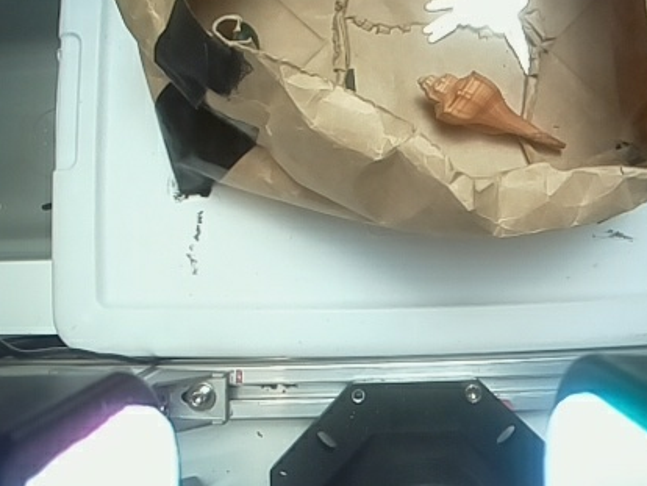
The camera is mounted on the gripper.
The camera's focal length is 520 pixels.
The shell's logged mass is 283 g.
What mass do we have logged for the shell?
The shell's logged mass is 283 g.

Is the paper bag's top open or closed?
It's open, so you can see inside.

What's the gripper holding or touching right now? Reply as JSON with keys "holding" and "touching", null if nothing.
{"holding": null, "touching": null}

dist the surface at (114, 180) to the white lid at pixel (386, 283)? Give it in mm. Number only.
169

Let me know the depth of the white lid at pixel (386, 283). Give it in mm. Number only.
286

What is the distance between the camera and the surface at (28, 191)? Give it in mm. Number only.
335

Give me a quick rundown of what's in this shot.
An orange-brown spiral shell sits inside a crumpled brown paper bag with black tape on it, on a white plastic surface, with a metal rail and black gripper parts along the bottom.

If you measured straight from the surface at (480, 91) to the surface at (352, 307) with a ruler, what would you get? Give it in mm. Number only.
135

